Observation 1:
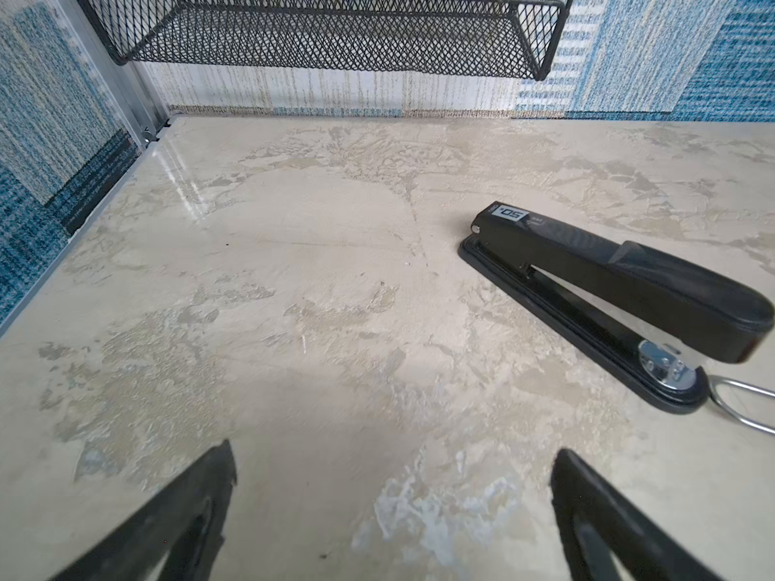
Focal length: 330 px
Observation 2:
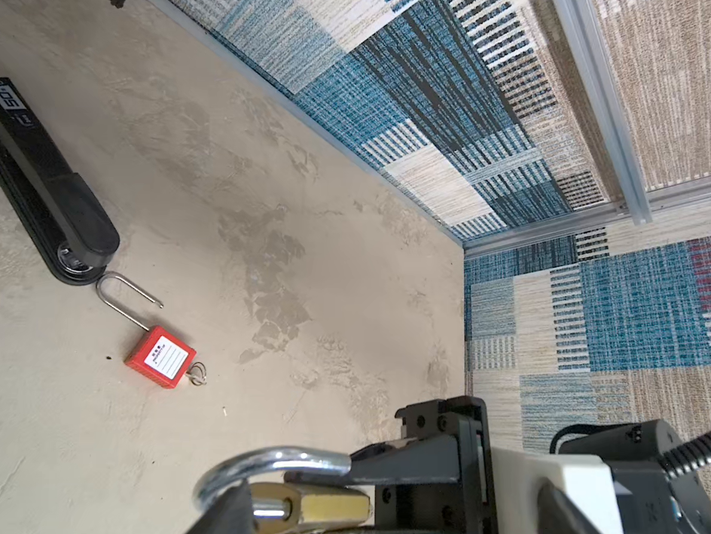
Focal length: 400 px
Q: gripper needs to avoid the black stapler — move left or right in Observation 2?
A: right
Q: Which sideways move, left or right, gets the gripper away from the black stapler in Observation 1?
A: left
